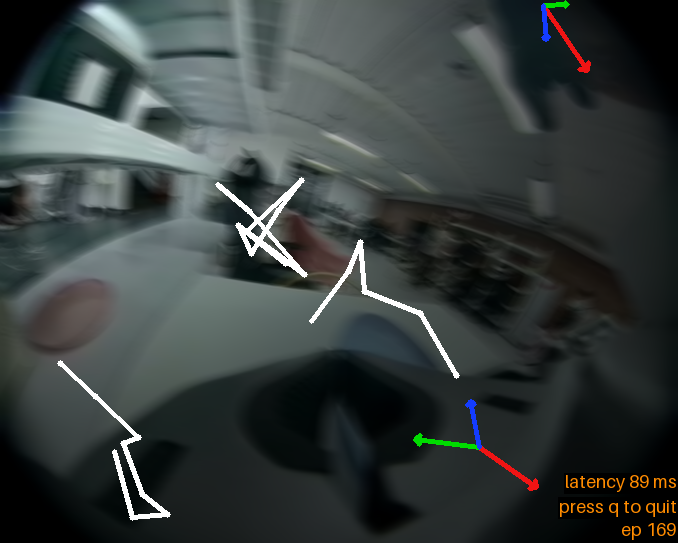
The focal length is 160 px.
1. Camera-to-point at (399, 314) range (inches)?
16.6 inches
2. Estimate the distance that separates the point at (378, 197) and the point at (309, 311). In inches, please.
229.8 inches
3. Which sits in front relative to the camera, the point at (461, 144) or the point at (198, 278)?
The point at (198, 278)
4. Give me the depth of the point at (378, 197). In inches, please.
208.9 inches
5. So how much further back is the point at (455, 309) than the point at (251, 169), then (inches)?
100.9 inches
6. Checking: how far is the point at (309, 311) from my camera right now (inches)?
12.7 inches
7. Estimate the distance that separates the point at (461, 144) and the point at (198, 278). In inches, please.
149.0 inches
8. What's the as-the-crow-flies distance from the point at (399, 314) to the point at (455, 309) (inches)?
147.9 inches
